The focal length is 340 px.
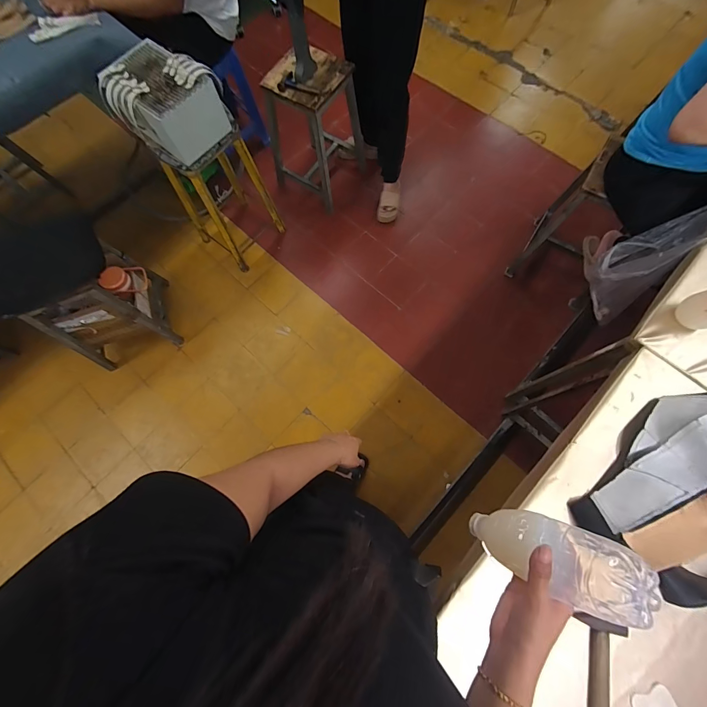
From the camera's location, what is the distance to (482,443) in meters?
1.303

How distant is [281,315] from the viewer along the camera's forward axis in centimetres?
151.0

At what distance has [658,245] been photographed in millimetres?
923

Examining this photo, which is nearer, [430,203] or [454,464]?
[454,464]

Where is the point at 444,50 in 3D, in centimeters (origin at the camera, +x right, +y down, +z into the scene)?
(50.7, -168.2, 190.1)

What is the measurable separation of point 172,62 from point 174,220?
76.4 cm

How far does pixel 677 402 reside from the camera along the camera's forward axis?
2.097 ft

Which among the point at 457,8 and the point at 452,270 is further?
the point at 457,8

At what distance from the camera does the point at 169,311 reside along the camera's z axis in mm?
1518

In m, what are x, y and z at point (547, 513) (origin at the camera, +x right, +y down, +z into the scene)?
(0.351, 0.289, 0.619)

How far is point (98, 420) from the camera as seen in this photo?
1.428m

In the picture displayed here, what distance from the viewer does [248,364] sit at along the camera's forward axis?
4.812 ft

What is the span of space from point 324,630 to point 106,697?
100mm

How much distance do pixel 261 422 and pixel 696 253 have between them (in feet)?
4.609

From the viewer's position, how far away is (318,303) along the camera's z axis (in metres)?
1.539

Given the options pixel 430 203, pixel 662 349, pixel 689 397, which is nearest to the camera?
pixel 689 397

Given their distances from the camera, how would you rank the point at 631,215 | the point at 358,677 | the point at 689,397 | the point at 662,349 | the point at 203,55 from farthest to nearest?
the point at 203,55
the point at 631,215
the point at 662,349
the point at 689,397
the point at 358,677

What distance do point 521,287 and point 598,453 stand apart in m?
0.994

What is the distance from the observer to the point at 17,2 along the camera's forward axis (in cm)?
101.9

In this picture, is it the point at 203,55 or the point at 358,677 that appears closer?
the point at 358,677

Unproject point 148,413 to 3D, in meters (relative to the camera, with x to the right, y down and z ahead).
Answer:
(-0.861, 0.253, 1.438)

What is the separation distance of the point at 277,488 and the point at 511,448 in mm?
1152

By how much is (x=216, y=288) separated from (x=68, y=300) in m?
0.570
